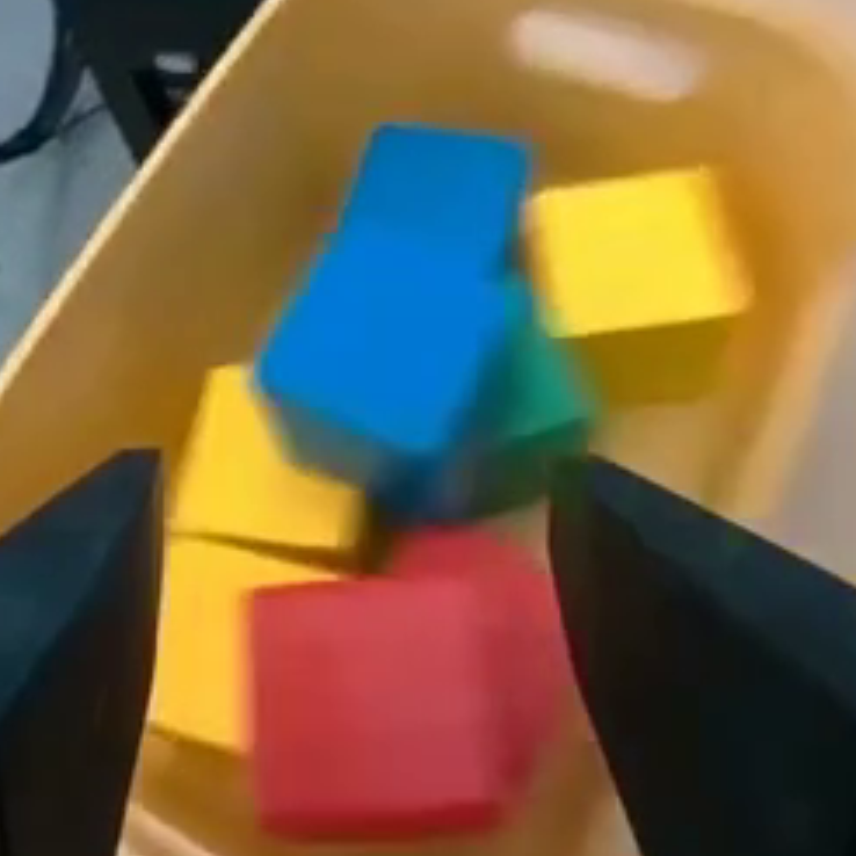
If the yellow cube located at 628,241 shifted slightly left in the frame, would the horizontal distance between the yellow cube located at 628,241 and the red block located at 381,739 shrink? yes
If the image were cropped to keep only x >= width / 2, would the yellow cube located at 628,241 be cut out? no
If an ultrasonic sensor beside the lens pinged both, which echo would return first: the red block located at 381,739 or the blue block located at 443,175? the red block
